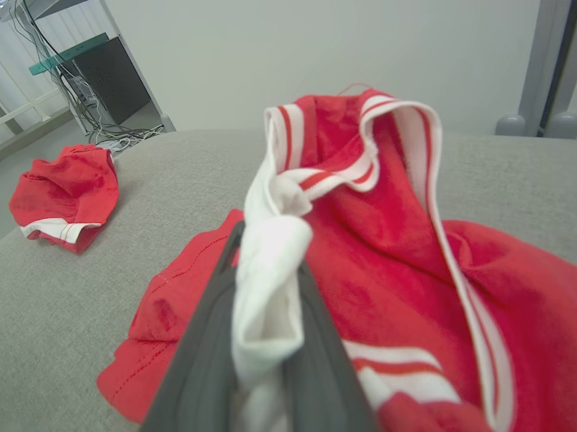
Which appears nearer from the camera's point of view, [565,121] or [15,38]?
[565,121]

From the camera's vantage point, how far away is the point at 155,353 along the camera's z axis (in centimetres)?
15.2

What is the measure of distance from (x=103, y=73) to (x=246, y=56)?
149.9 centimetres

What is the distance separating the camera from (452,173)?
0.24 m

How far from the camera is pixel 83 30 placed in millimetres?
2048

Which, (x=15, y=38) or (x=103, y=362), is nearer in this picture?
(x=103, y=362)

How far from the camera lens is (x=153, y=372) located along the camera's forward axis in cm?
14.4

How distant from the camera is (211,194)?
0.29 meters

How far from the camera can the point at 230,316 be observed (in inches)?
2.64

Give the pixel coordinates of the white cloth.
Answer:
(271,263)

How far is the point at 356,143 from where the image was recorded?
0.413 feet

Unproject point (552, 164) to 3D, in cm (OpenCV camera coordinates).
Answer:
(19.4, -3.8, 22.4)

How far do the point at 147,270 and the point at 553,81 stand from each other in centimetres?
59.8

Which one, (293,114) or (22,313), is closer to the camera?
(293,114)

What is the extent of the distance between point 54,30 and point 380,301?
285.4 cm

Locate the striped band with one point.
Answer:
(363, 174)

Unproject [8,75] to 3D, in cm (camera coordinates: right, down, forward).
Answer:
(-215.4, -108.7, 198.6)

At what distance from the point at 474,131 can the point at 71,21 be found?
9.043 ft

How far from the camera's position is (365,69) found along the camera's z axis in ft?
1.80
